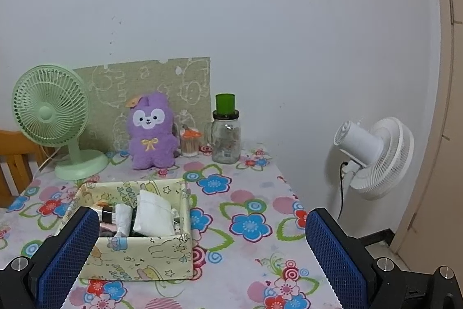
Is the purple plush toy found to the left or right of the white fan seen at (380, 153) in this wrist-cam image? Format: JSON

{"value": "left"}

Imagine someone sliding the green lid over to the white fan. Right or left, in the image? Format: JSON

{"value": "right"}

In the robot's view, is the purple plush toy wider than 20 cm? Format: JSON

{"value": false}

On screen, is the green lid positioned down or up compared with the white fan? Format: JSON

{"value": "up"}

